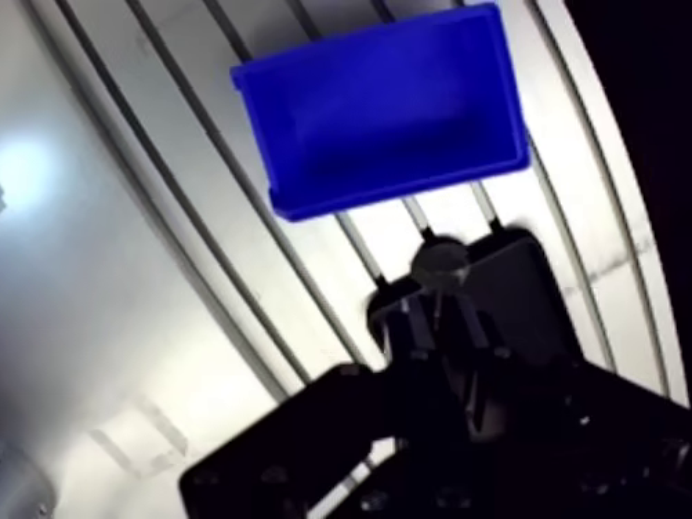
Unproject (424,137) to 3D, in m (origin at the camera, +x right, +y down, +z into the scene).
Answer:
(0.056, -0.087, 0.369)

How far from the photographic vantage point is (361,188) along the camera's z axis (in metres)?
0.329

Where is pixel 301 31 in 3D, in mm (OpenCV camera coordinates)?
(-31, -160, 347)

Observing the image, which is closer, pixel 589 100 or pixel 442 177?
pixel 442 177

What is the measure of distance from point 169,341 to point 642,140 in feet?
4.181

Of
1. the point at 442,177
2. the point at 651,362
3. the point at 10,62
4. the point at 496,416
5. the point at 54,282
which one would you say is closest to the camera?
the point at 496,416

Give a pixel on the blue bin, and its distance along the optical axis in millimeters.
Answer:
(390, 180), 327 millimeters

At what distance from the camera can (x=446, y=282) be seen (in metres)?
0.398

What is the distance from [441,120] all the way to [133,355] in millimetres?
323

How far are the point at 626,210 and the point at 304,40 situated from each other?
0.283 metres

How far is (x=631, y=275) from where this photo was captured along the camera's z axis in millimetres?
409

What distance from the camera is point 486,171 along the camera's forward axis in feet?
1.016

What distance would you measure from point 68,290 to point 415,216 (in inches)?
11.80

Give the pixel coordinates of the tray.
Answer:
[526, 283]

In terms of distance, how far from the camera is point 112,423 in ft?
1.539

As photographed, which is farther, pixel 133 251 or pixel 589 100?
pixel 133 251

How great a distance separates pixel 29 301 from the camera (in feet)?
1.379

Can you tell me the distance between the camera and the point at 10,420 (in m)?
0.476

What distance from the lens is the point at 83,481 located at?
505 mm
